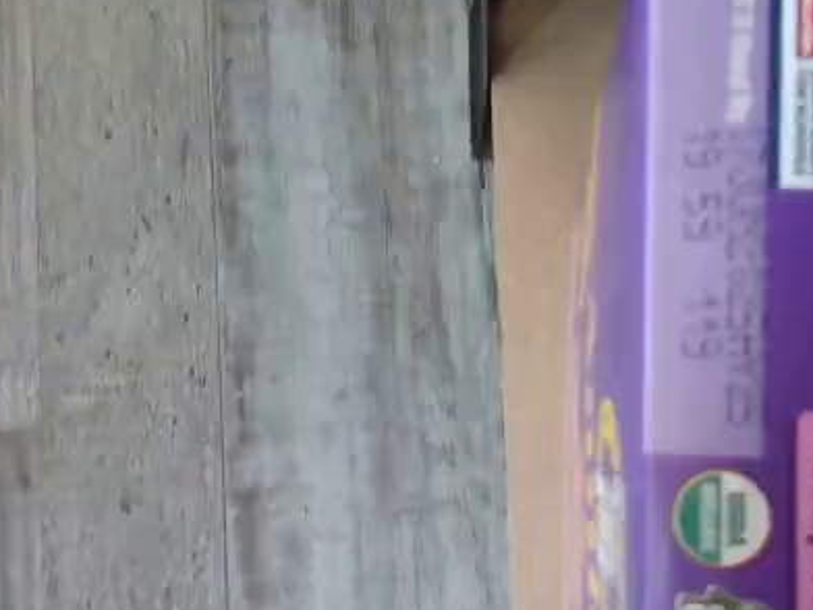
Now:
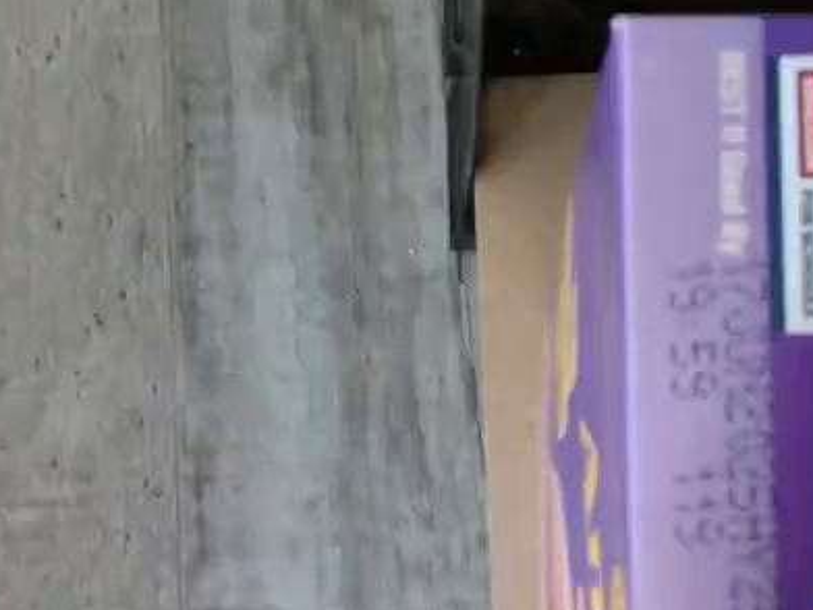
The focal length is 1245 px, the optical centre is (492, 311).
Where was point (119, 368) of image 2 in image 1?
[165, 267]
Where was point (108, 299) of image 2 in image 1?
[155, 204]
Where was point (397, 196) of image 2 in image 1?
[421, 108]
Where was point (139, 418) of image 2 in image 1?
[185, 313]
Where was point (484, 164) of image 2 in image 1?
[500, 73]
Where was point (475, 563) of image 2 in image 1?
[495, 447]
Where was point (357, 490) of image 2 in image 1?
[385, 381]
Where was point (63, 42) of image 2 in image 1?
out of view
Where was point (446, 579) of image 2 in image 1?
[468, 462]
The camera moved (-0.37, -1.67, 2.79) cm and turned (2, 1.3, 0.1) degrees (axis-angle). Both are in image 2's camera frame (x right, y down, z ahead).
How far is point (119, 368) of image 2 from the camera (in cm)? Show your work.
In image 1: (165, 267)
Lens distortion: small
With the camera's turn undone = (165, 267) rotated by (-2, -1.3, -0.1) degrees = (135, 311)
Disparity in y = 311 - 368 = -57 px
Pixels from centre = 311 - 311 = 0 px
Depth = (focal length * move down - pixels from centre * move ahead) / disparity = (1245 * (-1.67) - 0 * 2.79) / (-57) = (-2079.15 - 0) / (-57) = -2079.15 / (-57) = 36.5 cm
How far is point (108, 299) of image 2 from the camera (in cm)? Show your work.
In image 1: (155, 204)
Lens distortion: small
With the camera's turn undone = (155, 204) rotated by (-2, -1.3, -0.1) degrees = (125, 248)
Disparity in y = 248 - 299 = -51 px
Pixels from centre = 248 - 311 = -63 px
Depth = (focal length * move down - pixels from centre * move ahead) / disparity = (1245 * (-1.67) - (-63) * 2.79) / (-51) = (-2079.15 - (-175.77)) / (-51) = -1903.38 / (-51) = 37.3 cm
